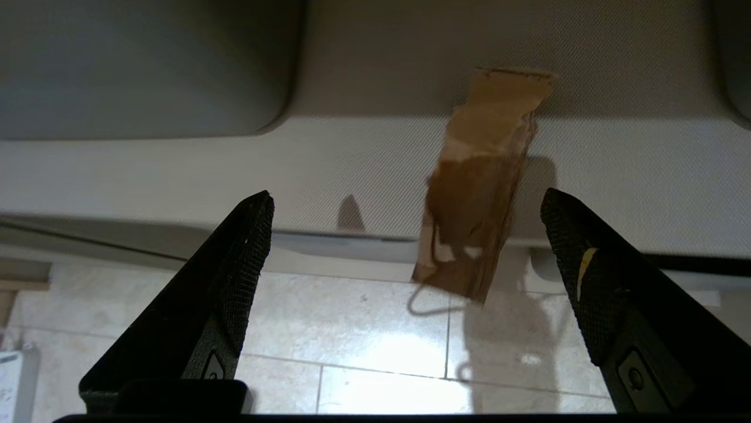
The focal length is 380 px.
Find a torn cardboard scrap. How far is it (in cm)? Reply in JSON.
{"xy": [491, 128], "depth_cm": 18.2}
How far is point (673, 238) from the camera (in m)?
0.178
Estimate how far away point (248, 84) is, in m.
0.179
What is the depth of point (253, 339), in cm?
65.3
